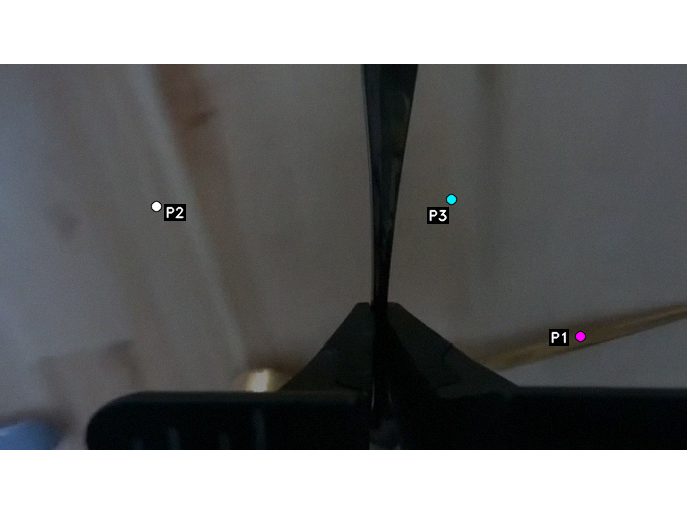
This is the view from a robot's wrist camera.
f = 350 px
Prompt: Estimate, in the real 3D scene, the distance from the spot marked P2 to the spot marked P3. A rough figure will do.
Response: Approximately 0.11 m.

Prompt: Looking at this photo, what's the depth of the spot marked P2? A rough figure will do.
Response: Approximately 0.13 m.

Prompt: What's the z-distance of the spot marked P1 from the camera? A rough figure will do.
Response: Approximately 0.13 m.

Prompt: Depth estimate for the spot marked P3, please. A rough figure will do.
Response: Approximately 0.12 m.

